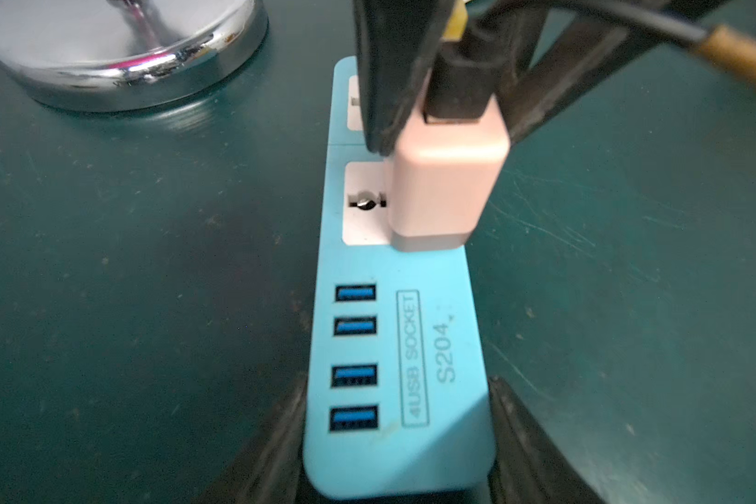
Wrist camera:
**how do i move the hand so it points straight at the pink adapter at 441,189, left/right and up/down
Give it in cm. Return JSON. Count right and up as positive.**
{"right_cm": 1.0, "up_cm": 6.0}

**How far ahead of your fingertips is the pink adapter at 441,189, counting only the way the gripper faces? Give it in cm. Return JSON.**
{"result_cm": 0.9}

